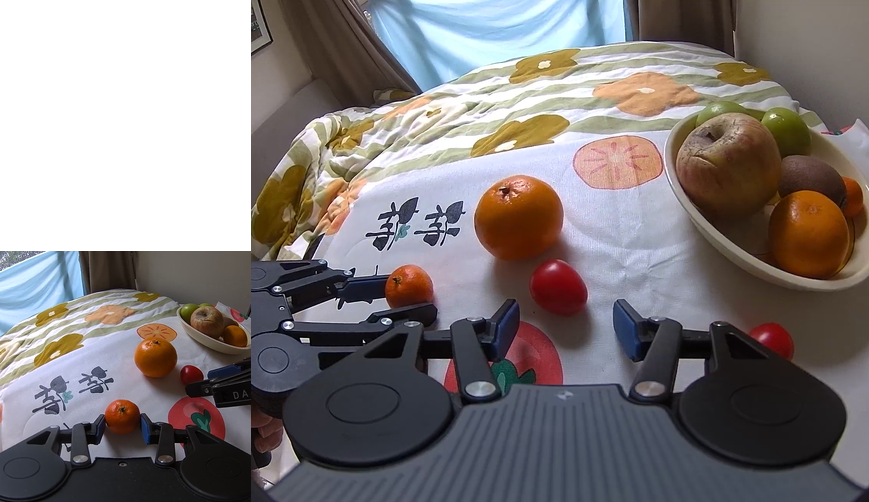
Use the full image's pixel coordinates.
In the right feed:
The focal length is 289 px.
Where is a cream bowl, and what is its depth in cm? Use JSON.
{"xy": [707, 228], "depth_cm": 14.8}
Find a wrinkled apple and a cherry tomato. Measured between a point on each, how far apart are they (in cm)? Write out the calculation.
Wrinkled apple: at (728, 164), depth ≈ 13.7 cm
Cherry tomato: at (558, 287), depth ≈ 16.1 cm
Difference across the image ≈ 11.6 cm
Depth difference = 16.1 - 13.7 = 2.4 cm
Straight-line distance = √(difference across the image² + depth difference²) = √(11.6² + 2.4²) = 11.8 cm
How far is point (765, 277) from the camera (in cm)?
13.2
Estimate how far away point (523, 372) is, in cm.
15.3
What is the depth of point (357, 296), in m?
0.16
